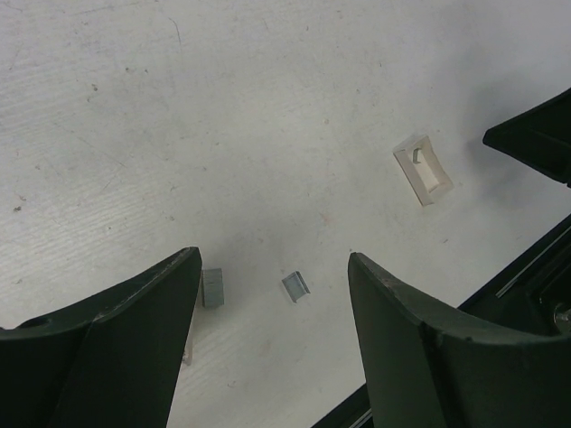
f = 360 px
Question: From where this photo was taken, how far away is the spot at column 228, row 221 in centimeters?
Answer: 24.1 cm

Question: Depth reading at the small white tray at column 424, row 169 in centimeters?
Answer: 31.3 cm

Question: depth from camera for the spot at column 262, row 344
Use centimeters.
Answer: 23.9 cm

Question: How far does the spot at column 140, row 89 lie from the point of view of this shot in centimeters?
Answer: 23.0 cm

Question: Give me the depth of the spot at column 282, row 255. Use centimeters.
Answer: 25.3 cm

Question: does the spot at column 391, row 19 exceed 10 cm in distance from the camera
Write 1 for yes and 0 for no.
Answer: 1

